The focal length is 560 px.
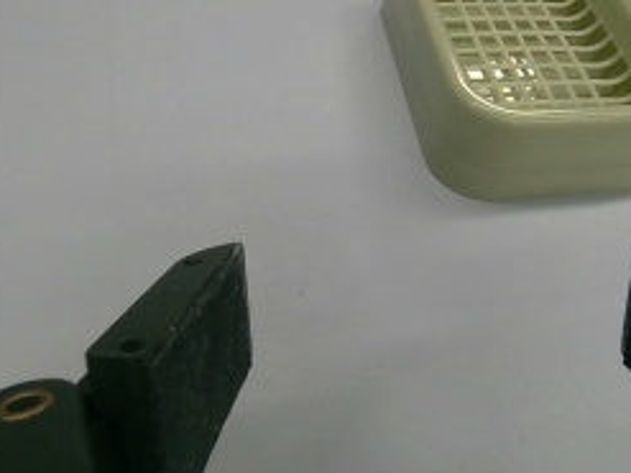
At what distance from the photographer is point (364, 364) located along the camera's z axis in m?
0.143

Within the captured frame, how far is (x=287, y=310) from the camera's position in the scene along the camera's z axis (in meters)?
0.152

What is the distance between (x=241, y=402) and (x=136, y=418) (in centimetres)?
7.2

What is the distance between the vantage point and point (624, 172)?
171mm

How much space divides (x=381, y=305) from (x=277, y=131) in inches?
2.94

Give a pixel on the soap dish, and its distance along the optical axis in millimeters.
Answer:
[540, 65], 192 millimeters

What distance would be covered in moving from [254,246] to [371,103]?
7.5 centimetres

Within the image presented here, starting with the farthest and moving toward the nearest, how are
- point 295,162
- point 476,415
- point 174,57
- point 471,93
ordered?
point 174,57 > point 295,162 > point 471,93 > point 476,415

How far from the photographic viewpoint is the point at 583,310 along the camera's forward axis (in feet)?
0.497

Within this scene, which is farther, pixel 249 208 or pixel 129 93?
pixel 129 93

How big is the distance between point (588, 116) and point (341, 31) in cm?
11.2

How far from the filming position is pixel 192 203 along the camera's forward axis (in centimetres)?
17.4

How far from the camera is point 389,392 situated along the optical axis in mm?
138

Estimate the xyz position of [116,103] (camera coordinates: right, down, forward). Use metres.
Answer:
(-0.068, -0.046, 0.200)

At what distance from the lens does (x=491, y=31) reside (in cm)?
20.4

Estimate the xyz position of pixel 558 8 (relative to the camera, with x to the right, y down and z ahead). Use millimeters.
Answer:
(99, -93, 217)

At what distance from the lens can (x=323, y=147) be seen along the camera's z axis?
0.620 ft

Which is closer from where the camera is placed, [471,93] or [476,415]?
[476,415]
